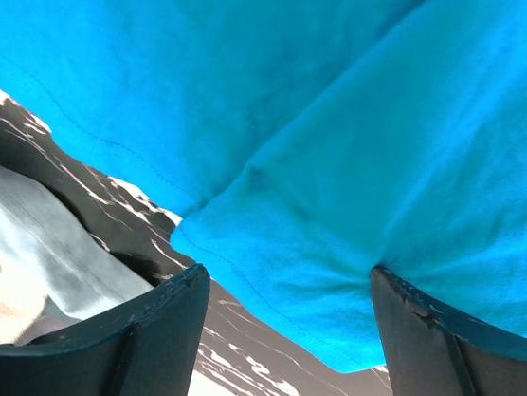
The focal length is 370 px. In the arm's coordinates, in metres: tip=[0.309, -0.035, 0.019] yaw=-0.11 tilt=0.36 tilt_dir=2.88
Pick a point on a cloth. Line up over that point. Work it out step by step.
Cloth: pixel (329, 137)
Going straight down, the gripper lands at: (297, 261)
Offset right in the picture ≈ 0.009 m
Offset up in the picture ≈ 0.059 m
Picture right, in the arm's axes = (cos(yaw), sin(yaw)) = (cos(-0.11), sin(-0.11)) = (0.994, -0.110)
Picture up, in the arm's axes = (-sin(yaw), cos(yaw)) = (0.110, 0.994)
Move = offset right × picture right + offset up × picture up = 0.009 × (0.994, -0.110) + 0.059 × (0.110, 0.994) = (0.015, 0.058) m
Target = tip + move = (0.309, -0.035) + (0.015, 0.058) = (0.324, 0.023) m
Length of the move = √(0.015² + 0.058²) = 0.060 m
Already lined up (within 0.02 m)? 0.060 ≥ 0.02, so no
